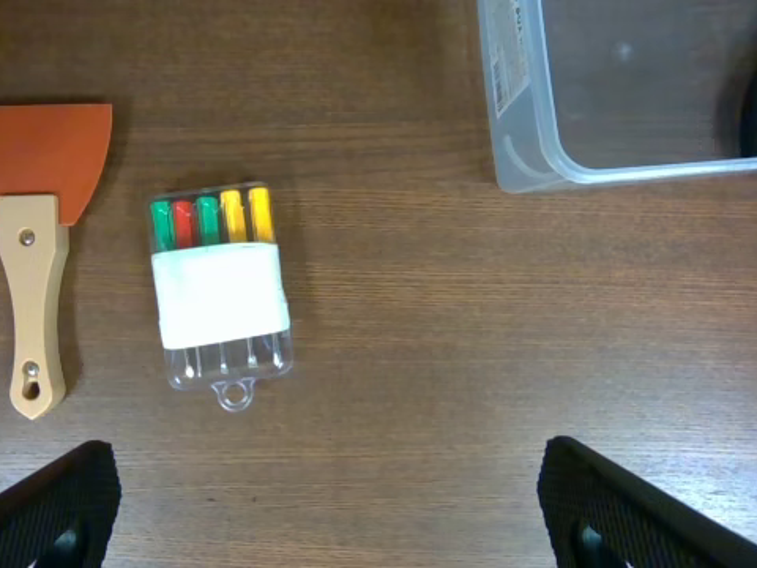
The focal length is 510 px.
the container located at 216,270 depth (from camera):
280 millimetres
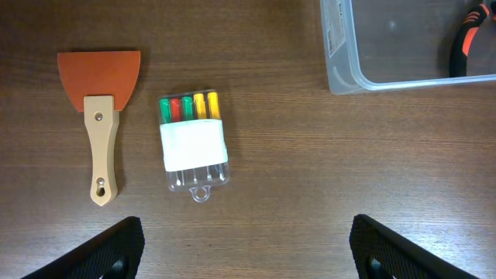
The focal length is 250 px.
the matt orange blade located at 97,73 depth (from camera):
294 millimetres
